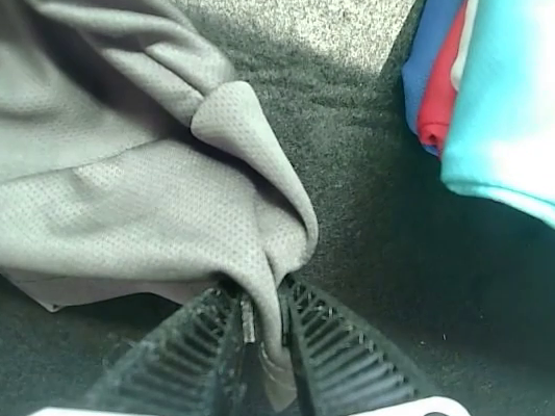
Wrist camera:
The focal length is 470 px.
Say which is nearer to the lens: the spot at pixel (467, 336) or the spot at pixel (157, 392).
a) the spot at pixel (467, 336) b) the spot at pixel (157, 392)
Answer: b)
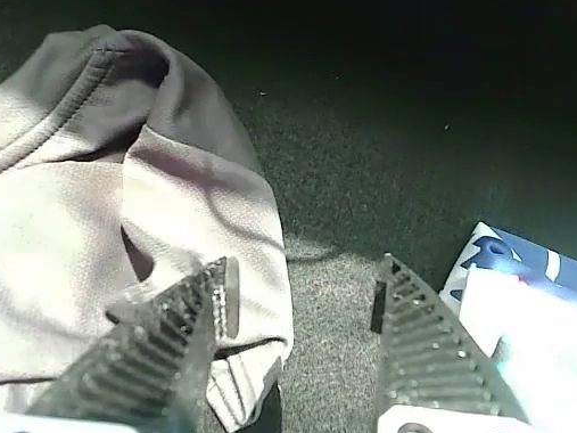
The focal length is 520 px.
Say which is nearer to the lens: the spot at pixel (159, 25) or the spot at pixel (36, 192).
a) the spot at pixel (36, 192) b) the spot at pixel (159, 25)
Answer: a)
